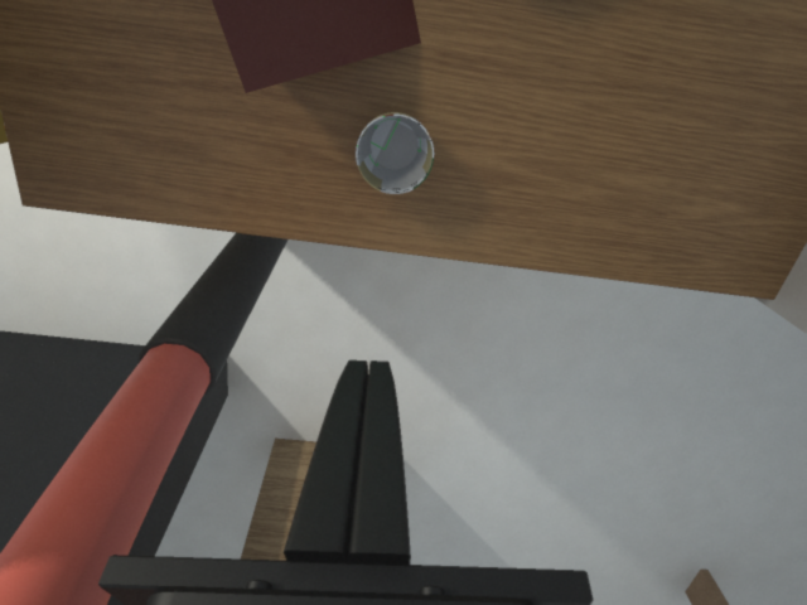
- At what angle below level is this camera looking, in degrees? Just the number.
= 62
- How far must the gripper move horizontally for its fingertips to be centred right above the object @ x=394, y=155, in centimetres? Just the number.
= 1
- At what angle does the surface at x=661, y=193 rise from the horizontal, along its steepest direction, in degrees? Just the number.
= 0
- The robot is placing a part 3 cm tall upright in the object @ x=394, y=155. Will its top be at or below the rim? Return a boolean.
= true
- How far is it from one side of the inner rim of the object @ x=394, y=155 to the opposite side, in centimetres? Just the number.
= 7
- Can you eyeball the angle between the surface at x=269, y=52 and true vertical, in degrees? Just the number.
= 49
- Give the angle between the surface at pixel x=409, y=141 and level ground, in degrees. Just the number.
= 1
